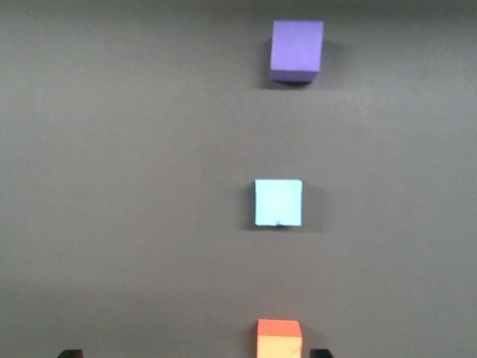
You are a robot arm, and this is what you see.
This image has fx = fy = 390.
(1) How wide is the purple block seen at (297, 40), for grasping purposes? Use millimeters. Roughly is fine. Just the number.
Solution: 61
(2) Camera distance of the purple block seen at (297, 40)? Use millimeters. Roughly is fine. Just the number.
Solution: 481
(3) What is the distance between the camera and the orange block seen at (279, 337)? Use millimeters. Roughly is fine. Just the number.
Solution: 535
